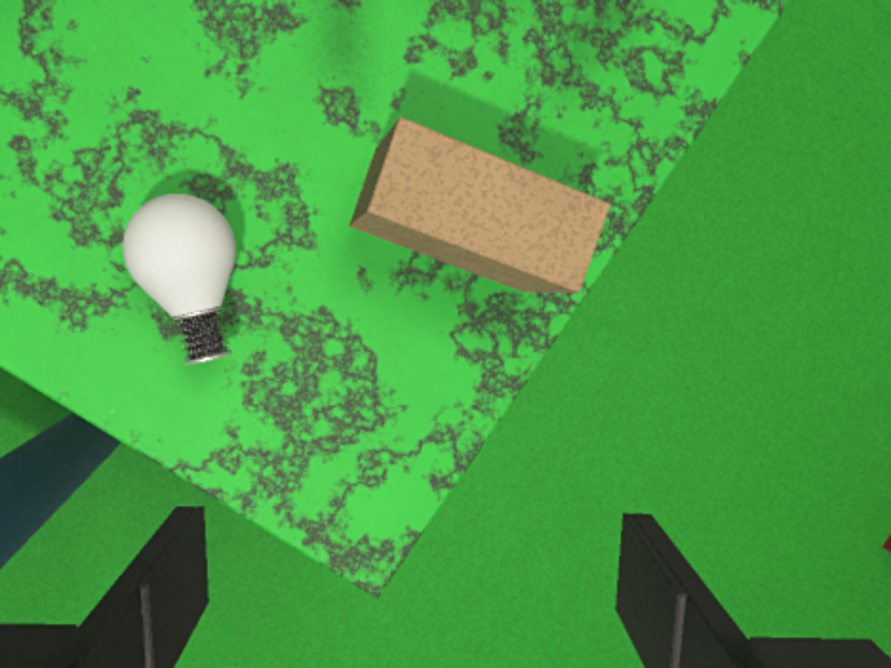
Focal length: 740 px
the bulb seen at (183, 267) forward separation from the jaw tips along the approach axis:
0.239 metres.
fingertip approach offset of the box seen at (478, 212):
0.242 metres.
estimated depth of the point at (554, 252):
0.365 metres.
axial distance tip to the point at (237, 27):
0.311 metres.
